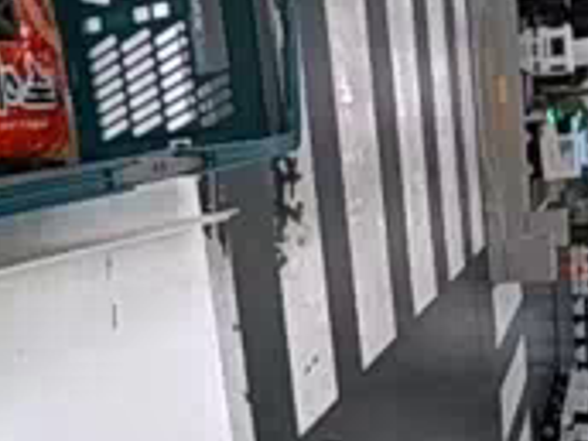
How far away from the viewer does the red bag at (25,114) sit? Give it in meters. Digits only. 0.4
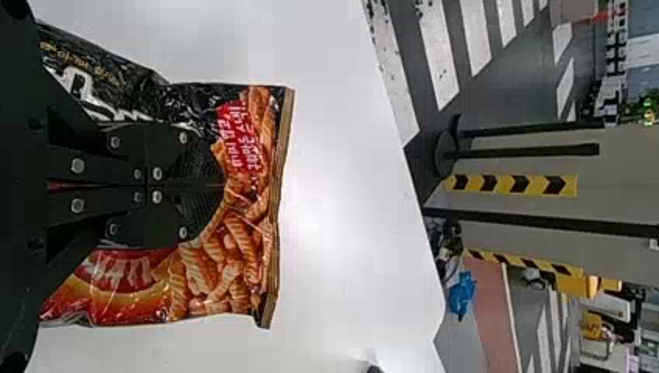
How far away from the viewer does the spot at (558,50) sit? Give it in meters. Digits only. 5.7
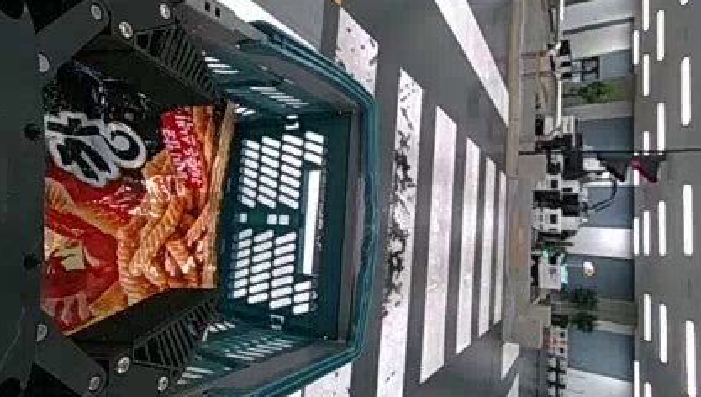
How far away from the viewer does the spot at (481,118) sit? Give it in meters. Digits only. 4.4
